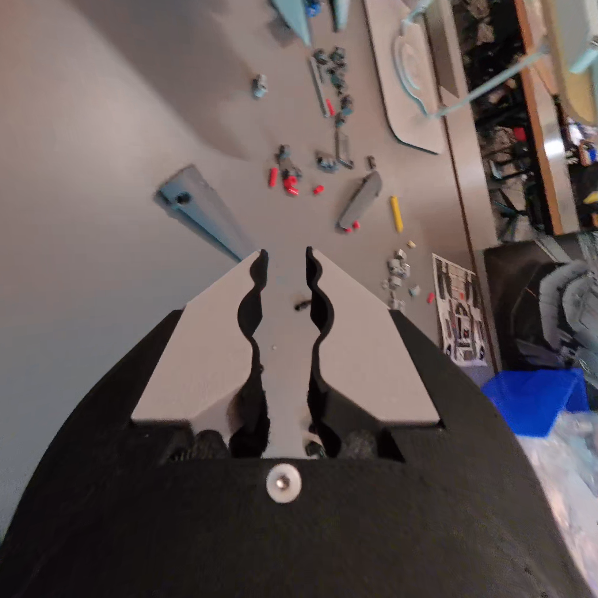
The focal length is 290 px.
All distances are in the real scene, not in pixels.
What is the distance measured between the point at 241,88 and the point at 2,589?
262mm

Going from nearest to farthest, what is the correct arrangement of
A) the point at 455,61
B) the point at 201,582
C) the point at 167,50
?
1. the point at 201,582
2. the point at 167,50
3. the point at 455,61

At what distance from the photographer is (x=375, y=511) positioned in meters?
0.049

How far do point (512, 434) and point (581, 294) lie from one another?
55.1cm

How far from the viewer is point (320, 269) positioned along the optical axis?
115 mm

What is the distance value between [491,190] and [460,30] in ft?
6.174

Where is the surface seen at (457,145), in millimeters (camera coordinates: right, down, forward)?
(283, -278, 525)

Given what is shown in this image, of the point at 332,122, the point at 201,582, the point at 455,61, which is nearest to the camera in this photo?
the point at 201,582

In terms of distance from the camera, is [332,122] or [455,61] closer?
[332,122]

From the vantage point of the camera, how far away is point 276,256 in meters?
0.221

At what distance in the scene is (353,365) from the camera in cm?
7.7

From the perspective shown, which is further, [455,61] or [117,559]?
[455,61]

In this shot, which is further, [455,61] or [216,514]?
[455,61]

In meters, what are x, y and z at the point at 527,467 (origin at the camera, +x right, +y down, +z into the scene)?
(0.043, 0.032, 0.060)

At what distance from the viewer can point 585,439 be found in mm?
407

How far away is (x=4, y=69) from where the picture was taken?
122 mm

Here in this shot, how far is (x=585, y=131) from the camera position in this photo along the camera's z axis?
292.3 cm

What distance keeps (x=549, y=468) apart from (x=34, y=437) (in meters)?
0.469

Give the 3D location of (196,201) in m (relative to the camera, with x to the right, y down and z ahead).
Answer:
(-0.061, -0.058, 0.168)

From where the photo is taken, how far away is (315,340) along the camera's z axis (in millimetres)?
240

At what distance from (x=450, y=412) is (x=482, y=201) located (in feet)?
2.115

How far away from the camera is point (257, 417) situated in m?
0.197

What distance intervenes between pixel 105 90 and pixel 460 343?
1.547ft
